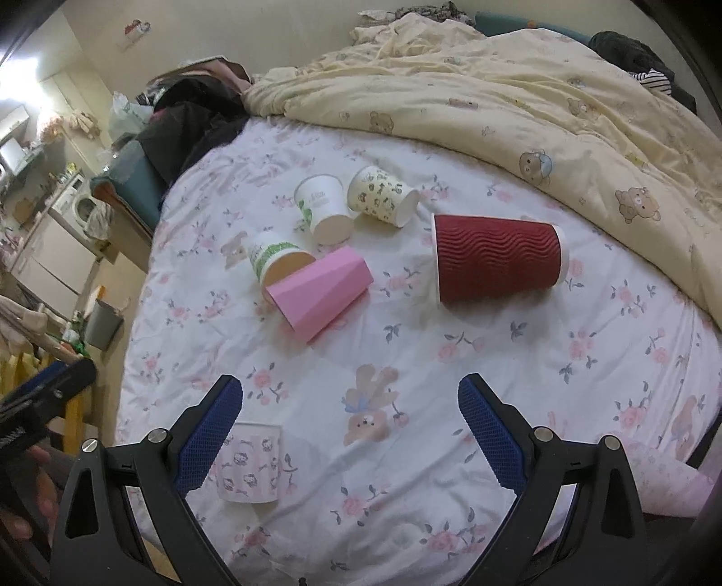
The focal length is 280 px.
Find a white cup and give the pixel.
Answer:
(321, 210)

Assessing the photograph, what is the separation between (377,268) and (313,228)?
9.1 centimetres

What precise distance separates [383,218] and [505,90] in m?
0.405

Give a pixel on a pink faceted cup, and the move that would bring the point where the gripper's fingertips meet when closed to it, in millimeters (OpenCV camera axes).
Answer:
(320, 294), offset (-29, -42, 129)

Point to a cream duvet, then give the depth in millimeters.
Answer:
(519, 90), 354 millimeters

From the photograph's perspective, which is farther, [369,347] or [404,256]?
[404,256]

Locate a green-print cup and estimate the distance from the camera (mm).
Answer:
(276,260), 273 mm

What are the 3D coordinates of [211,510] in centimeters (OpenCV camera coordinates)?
(-14.2, 21.7, 19.7)

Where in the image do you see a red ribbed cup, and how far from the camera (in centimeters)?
[495, 264], 20.9 centimeters

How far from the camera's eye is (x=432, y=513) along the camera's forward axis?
0.539 ft

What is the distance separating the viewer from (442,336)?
0.253m

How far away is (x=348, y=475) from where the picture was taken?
0.660 ft

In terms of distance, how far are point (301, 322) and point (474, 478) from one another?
0.673 ft

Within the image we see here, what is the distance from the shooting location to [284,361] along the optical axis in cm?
28.8

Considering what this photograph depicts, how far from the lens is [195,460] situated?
0.068 meters

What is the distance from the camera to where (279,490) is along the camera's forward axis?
0.686 ft

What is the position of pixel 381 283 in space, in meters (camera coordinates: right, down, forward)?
(0.035, -0.018, 0.306)

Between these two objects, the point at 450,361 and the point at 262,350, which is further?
the point at 262,350

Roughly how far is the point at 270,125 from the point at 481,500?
3.042 feet

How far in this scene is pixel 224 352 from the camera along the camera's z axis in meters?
0.311

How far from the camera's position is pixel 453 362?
0.769 ft

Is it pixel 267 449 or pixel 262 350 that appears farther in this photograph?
pixel 262 350

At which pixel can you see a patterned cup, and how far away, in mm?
(384, 196), 311 mm
